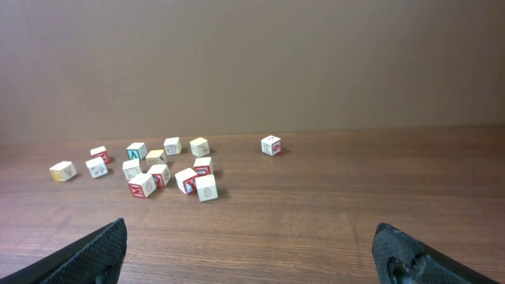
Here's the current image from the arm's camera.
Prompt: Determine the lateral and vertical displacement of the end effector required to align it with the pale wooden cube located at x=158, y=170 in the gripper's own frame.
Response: The in-plane displacement from the gripper axis to the pale wooden cube located at x=158, y=170 amounts to 16.8 cm to the left and 17.1 cm down.

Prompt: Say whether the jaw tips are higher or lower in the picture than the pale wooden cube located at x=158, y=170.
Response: In the picture, the jaw tips appear lower than the pale wooden cube located at x=158, y=170.

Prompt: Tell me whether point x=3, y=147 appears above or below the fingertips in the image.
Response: In the image, point x=3, y=147 is above the fingertips.

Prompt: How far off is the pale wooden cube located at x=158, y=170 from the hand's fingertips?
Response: About 40.6 cm from the pale wooden cube located at x=158, y=170.

